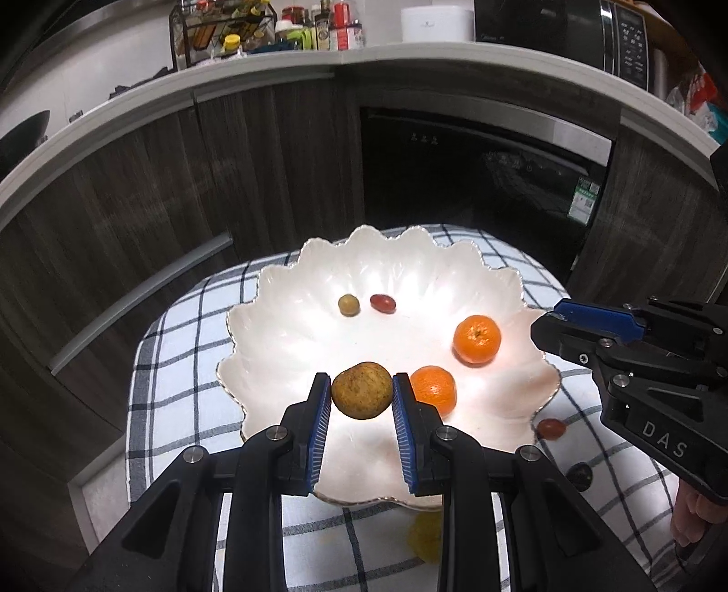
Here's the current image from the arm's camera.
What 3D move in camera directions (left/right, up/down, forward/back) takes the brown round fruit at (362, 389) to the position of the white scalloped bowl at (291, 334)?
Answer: 2.7 inches to the left / 0.3 inches up / 6.5 inches forward.
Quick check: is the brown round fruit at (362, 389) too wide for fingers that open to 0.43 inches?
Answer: Yes.
